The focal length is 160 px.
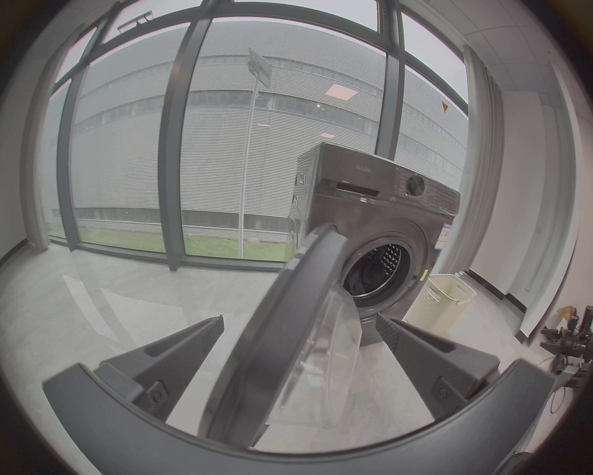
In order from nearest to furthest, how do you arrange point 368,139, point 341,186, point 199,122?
point 341,186, point 199,122, point 368,139

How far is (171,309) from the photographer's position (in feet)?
2.369

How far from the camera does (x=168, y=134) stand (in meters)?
0.698

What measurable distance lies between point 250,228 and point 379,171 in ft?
3.219

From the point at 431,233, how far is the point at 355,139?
885 millimetres

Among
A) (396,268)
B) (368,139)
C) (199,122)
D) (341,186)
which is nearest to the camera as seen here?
(341,186)

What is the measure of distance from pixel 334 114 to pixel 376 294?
113.2cm

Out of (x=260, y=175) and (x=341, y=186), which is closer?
(x=341, y=186)

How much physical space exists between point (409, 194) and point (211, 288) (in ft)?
3.770

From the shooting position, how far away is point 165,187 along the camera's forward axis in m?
0.806

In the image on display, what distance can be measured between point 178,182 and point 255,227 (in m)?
0.651

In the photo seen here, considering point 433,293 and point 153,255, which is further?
point 153,255

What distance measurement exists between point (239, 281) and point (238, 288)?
0.080 metres

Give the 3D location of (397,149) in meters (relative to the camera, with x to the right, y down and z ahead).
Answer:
(0.749, -0.645, 0.976)

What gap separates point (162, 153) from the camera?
72.3 centimetres

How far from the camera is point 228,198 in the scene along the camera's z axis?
1.051 meters

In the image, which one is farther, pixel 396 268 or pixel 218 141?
pixel 218 141

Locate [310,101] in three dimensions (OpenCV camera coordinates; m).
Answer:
(0.096, -0.894, 0.869)

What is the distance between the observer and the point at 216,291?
0.946m

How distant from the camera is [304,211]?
1.395 feet

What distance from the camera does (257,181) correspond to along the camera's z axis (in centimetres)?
103.9

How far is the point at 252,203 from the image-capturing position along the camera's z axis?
3.583ft

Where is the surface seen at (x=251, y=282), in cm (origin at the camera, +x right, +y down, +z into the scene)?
(-31.9, 33.0, 109.4)
